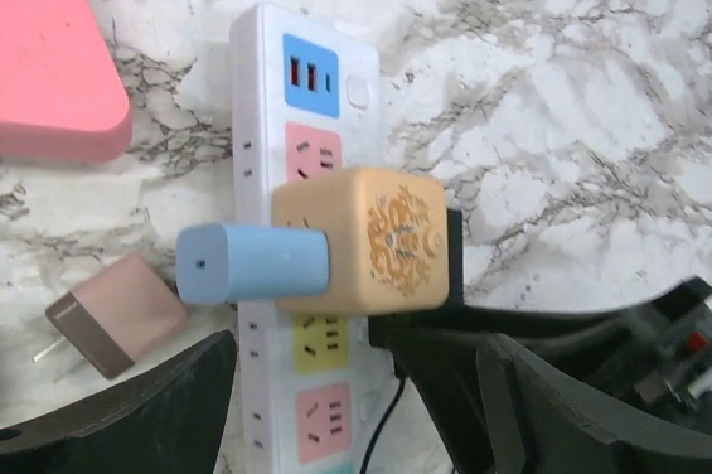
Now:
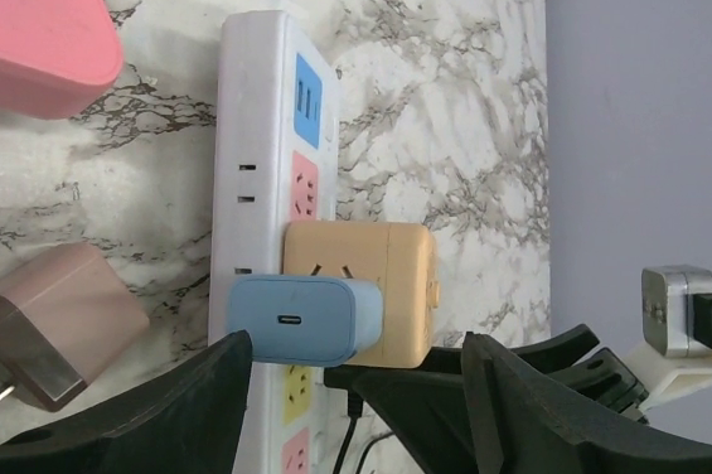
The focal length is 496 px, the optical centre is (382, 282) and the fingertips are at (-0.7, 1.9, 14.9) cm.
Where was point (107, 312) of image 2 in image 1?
[149, 304]
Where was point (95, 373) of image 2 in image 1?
[139, 353]
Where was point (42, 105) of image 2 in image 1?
[92, 154]
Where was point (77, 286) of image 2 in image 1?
[123, 285]
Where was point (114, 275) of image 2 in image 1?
[157, 275]
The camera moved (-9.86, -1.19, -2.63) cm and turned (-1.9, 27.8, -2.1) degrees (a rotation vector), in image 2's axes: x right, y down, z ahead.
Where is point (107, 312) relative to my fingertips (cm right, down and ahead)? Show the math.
Same point in image 1: (149, 304)
Lens distortion: small
Without the rotation = (149, 304) rotated by (1.9, -27.8, 2.1) degrees = (-276, 275)
Parallax in x = -276 - 107 = -383 px
Pixels from centre = -276 - 382 = -658 px
Depth = (focal length · move right - pixels from centre · move ahead) / parallax = (496 · (-9.86) - (-658) · (-2.63)) / (-383) = (-4890.56 - 1730.54) / (-383) = -6621.1 / (-383) = 17.3 cm
Right of the camera = (x - centre x) · depth / focal length = (107 - 382) · 17.3 / 496 = -9.6 cm
Down from the camera = (y - centre y) · depth / focal length = (312 - 282) · 17.3 / 496 = 1.0 cm
From the fingertips = (right, down, depth) - fingertips = (-9.6, 1.0, 17.3) - (-0.7, 1.9, 14.9) = (-8.9, -0.9, 2.4) cm
Between the fingers? no
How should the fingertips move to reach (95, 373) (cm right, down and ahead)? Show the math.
Same point in image 1: (139, 353)
Lens distortion: small
Without the rotation = (139, 353) rotated by (1.9, -27.8, 2.1) degrees = (-299, 349)
Parallax in x = -299 - 95 = -394 px
Pixels from centre = -299 - 382 = -681 px
Depth = (focal length · move right - pixels from centre · move ahead) / parallax = (496 · (-9.86) - (-681) · (-2.63)) / (-394) = (-4890.56 - 1791.03) / (-394) = -6681.59 / (-394) = 17.0 cm
Right of the camera ≈ -10.0 cm
Down from the camera ≈ 3.2 cm
From the fingertips = (right, down, depth) - fingertips = (-10.0, 3.2, 17.0) - (-0.7, 1.9, 14.9) = (-9.3, 1.3, 2.1) cm
Between the fingers? no
